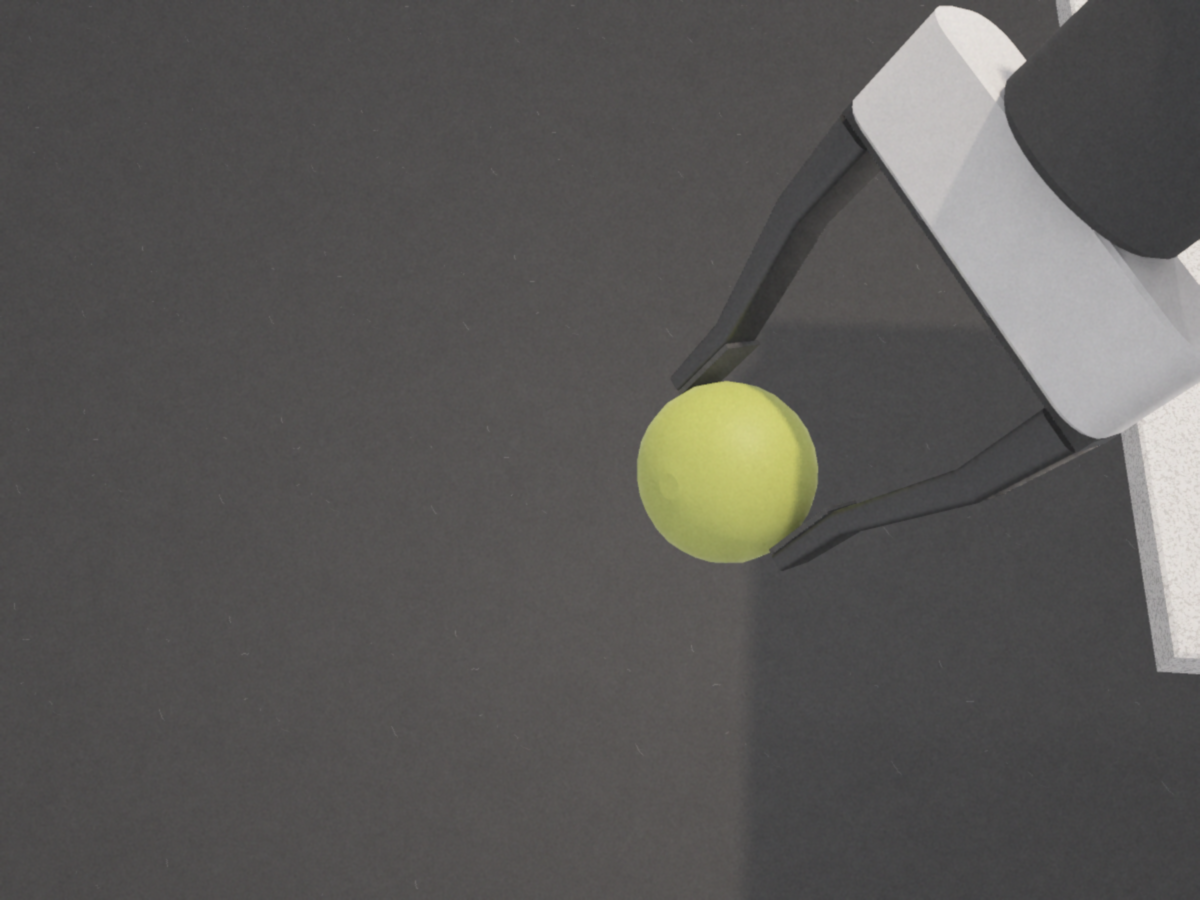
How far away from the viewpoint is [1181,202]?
0.258 meters

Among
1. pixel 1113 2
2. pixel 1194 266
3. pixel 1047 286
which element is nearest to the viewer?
pixel 1113 2

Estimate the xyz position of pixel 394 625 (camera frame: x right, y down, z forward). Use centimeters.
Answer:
(-27.7, 23.6, 148.4)

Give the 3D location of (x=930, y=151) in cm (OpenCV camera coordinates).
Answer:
(9.0, -8.2, 30.2)

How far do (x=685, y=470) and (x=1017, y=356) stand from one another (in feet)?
0.368

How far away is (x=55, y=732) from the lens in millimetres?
1449

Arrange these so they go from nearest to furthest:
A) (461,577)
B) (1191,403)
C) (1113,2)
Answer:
1. (1113,2)
2. (1191,403)
3. (461,577)

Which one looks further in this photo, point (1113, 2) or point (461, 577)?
point (461, 577)

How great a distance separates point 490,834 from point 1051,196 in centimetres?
121.8

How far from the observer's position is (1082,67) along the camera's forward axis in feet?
0.845

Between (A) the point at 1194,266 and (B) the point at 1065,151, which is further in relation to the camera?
(A) the point at 1194,266

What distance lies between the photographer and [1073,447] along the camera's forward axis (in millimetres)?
294

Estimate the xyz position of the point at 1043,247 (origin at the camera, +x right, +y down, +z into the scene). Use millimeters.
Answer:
(114, -52, 283)

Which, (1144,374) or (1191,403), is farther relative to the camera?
(1191,403)

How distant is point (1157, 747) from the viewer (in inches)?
52.50

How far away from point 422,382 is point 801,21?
0.963 m

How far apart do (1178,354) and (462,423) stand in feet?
4.607

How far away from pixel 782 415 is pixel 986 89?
125 mm

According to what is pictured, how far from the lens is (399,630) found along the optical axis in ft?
4.855

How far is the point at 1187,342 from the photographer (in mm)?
263

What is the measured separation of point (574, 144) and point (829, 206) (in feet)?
5.217

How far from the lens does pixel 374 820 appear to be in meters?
1.364

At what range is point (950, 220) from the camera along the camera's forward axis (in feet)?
0.985
